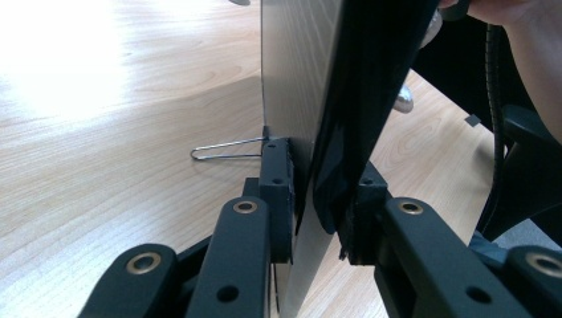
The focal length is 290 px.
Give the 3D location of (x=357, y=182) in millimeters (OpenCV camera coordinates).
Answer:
(20, 6, 74)

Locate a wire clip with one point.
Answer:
(227, 149)

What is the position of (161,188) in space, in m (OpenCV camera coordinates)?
(-0.100, 0.025, 0.240)

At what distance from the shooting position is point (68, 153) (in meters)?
0.229

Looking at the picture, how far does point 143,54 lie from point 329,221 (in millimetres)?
332

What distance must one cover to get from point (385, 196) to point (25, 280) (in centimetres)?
21.5

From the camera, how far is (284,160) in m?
0.097

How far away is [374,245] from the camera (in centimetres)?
8.2

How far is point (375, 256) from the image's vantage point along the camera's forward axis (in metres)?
0.082

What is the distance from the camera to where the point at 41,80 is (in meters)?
0.261

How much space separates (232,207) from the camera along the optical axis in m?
0.076

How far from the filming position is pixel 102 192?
22.1 centimetres

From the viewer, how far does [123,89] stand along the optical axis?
0.951 feet

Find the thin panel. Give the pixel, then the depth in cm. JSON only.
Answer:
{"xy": [312, 133], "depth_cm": 7.3}

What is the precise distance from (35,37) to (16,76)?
6.1 centimetres

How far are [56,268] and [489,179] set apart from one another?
0.529 metres

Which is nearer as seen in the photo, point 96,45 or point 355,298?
point 355,298

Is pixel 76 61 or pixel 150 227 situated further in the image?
pixel 76 61

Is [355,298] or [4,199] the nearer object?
[4,199]
